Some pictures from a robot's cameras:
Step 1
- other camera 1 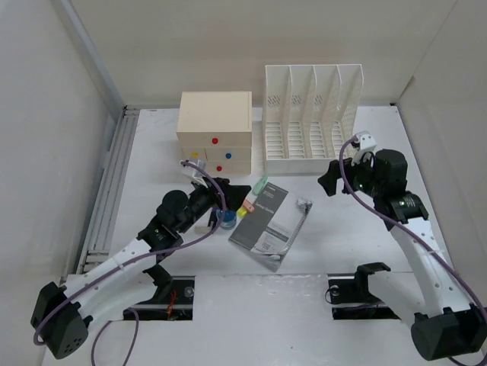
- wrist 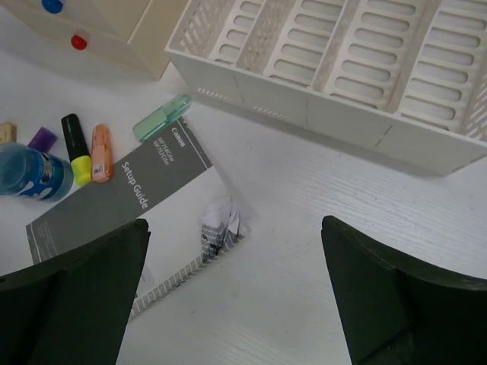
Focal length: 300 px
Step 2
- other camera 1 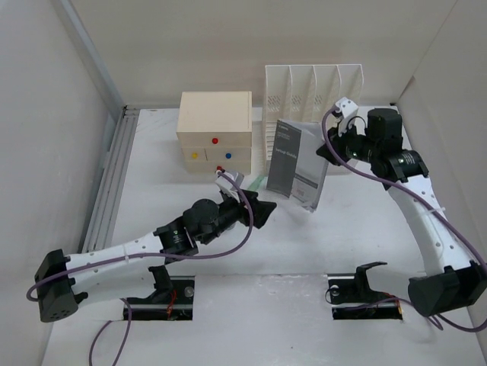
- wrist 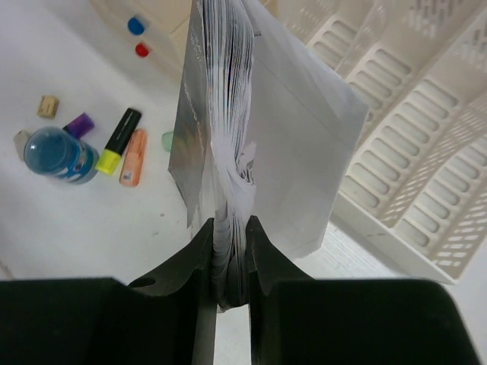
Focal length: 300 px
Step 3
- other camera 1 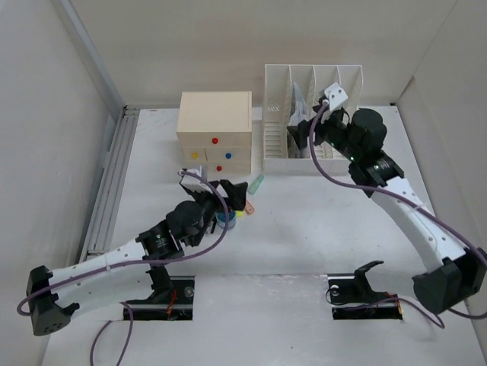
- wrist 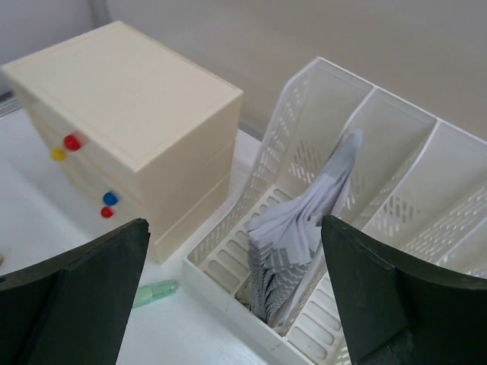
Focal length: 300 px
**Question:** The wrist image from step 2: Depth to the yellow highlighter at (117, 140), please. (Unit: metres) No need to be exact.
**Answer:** ~0.44 m

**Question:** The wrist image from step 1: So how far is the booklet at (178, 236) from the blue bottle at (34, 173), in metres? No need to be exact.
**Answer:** ~0.19 m

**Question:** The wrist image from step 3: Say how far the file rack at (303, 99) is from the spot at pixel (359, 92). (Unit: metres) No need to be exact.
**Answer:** ~0.07 m

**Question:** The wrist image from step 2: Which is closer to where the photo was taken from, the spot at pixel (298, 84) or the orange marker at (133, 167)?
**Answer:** The spot at pixel (298, 84)

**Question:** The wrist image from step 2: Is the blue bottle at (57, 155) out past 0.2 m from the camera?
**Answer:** Yep

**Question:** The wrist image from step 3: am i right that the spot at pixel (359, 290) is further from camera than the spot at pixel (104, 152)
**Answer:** Nope

